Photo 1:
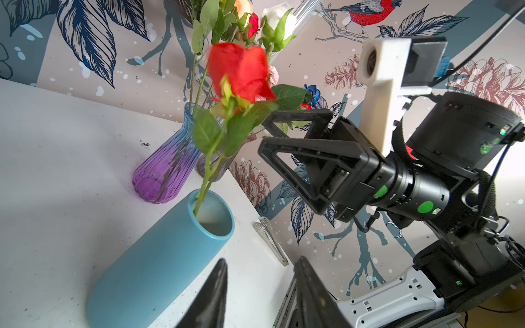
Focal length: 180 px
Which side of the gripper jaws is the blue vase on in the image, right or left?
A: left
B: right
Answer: A
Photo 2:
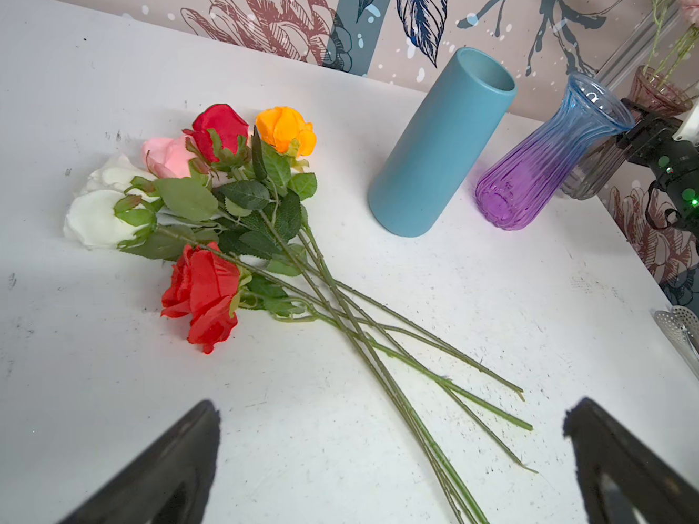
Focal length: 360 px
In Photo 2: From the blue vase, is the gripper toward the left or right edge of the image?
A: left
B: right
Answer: A
